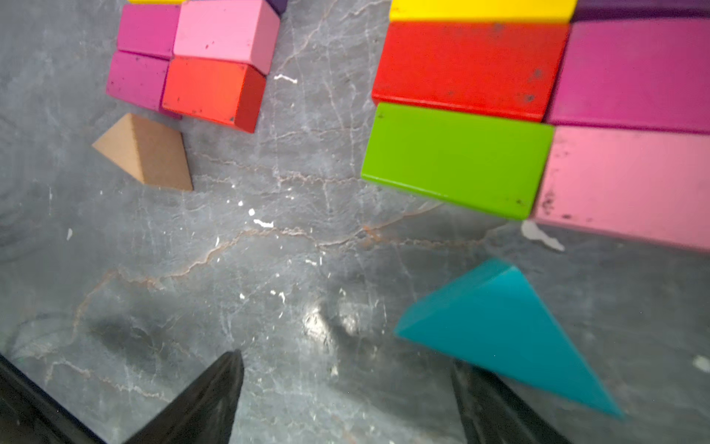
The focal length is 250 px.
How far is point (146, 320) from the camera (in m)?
0.171
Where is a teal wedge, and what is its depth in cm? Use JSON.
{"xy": [499, 335], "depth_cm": 7.0}
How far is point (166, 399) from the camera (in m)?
0.163
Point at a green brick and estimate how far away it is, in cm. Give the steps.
Location: (456, 161)
Edges: (371, 132), (542, 175)
Span in pixels = sqrt((542 - 371)^2 + (175 - 132)^2) = 176 px
Actual span: about 6.1 cm
Depth = focal length * actual span / span in pixels = 250 * 6.1 / 176 = 8.7 cm
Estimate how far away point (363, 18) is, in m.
0.118
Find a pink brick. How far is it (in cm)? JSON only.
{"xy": [630, 184], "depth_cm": 7.2}
